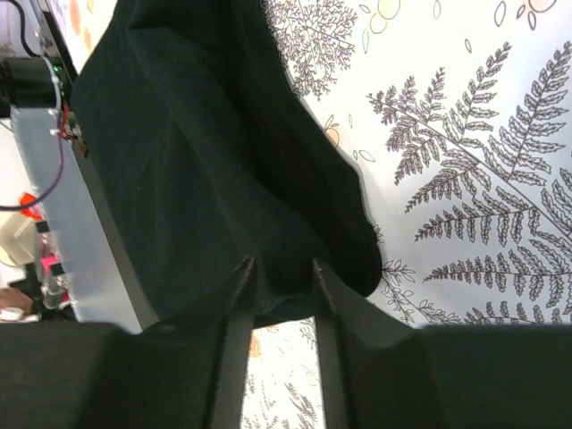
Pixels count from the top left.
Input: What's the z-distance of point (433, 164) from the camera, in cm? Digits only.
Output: 13.8
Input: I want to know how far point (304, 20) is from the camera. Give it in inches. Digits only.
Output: 6.6
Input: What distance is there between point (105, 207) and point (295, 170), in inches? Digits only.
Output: 14.4
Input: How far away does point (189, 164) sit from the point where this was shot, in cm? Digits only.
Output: 20.6
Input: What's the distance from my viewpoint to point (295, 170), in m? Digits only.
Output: 0.177
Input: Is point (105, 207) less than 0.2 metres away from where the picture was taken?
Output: no
